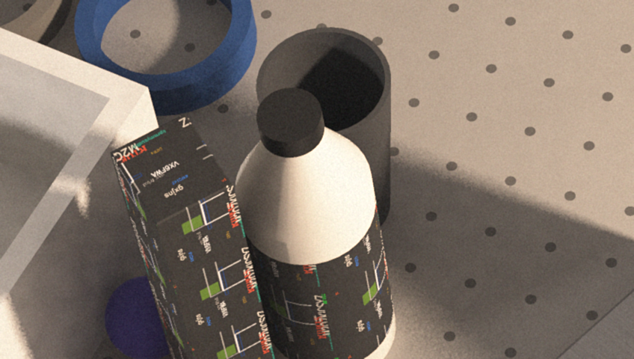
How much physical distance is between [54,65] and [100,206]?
0.245 ft

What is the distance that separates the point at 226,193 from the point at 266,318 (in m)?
0.172

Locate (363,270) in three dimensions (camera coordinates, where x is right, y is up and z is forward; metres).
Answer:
(0.022, -0.044, 1.409)

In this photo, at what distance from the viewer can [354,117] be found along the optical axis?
1510 millimetres

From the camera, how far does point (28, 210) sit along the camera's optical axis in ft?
5.097

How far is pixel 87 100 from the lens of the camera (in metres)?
1.458

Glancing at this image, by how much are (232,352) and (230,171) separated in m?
0.174

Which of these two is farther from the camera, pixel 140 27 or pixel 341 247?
pixel 140 27

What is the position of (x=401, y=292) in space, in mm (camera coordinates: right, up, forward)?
(43, -58, 1505)

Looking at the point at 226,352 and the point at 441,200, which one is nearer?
the point at 226,352

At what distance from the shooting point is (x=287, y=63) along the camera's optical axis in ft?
4.819

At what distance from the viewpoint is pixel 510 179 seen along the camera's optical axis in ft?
5.038

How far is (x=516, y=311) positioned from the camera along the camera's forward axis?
149.2cm

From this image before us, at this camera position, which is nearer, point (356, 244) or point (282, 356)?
point (356, 244)

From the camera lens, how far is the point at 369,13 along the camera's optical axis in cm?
160.4

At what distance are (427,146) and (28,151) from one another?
210 millimetres

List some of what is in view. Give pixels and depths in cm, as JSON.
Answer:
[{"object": "bottle", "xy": [314, 235], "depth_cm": 136.6}]

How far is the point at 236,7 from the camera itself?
5.202 ft
